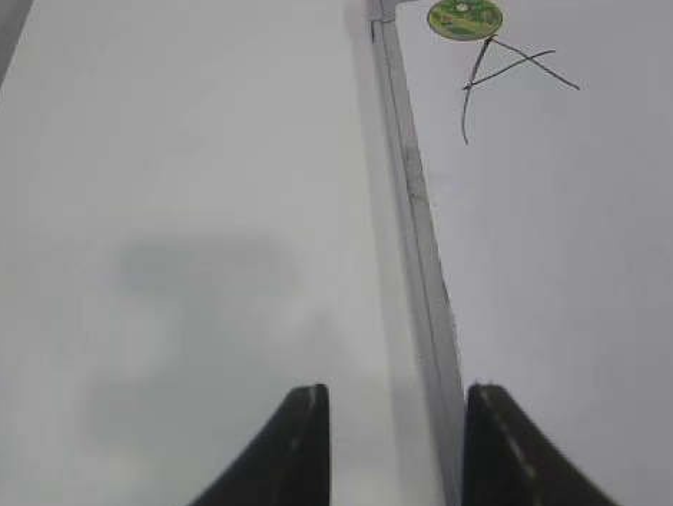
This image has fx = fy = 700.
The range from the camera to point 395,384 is 35.6 cm.
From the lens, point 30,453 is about 34.9 cm away.
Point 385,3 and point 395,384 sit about 33.3 cm from each other.
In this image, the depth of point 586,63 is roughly 49.7 cm.
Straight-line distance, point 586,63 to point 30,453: 42.5 cm.
